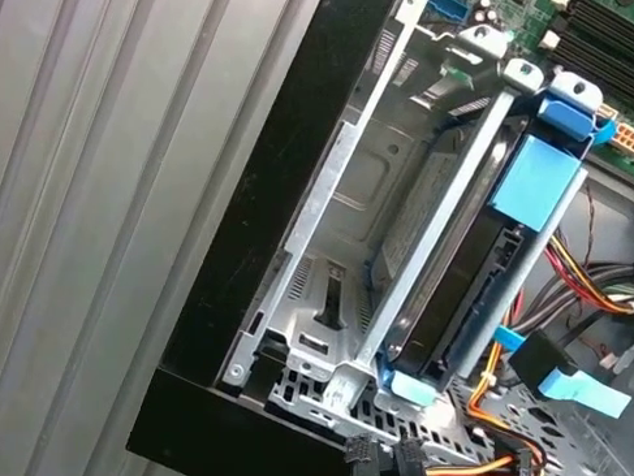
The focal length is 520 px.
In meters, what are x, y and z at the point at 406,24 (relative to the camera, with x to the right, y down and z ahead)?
(0.027, -0.063, 0.154)

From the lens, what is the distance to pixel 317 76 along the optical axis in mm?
151

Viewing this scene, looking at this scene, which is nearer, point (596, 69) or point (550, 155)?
point (550, 155)

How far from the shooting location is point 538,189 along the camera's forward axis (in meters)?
0.169

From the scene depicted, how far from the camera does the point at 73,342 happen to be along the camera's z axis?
36.3 cm

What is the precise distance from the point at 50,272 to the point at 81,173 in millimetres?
72

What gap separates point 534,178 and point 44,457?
39.2 cm

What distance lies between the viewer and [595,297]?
10.23 inches

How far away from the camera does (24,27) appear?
0.326 meters

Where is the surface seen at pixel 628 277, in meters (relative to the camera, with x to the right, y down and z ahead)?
(0.171, 0.021, 0.270)

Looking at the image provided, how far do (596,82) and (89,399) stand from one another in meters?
0.391

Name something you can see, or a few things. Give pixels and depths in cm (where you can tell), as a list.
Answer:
- light-blue plastic carrier rail (537,184): 16.8 cm
- black computer case (271,174): 15.7 cm
- cables (585,284)
- silver sheet-metal drive cage (323,226)

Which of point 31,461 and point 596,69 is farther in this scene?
point 31,461

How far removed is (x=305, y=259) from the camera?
31.2cm

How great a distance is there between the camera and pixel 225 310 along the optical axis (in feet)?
0.544

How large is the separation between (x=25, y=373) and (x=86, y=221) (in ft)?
0.403

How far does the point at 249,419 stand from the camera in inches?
6.77

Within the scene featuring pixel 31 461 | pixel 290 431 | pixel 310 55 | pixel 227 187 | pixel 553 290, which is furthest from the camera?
pixel 31 461
